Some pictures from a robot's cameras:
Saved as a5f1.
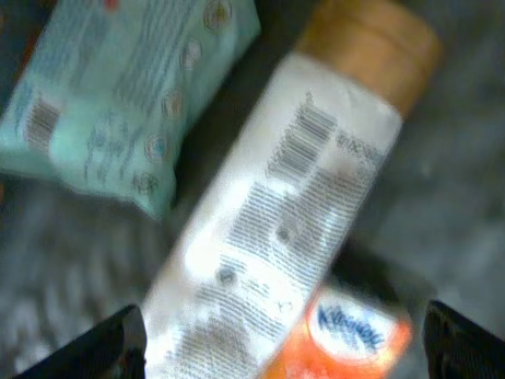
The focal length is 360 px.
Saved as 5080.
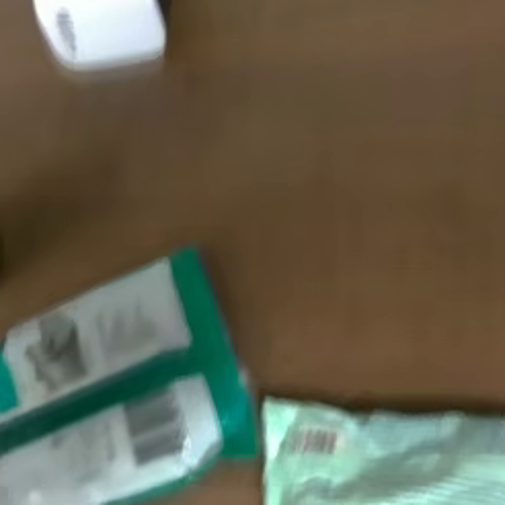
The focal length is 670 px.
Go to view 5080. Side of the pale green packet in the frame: right.
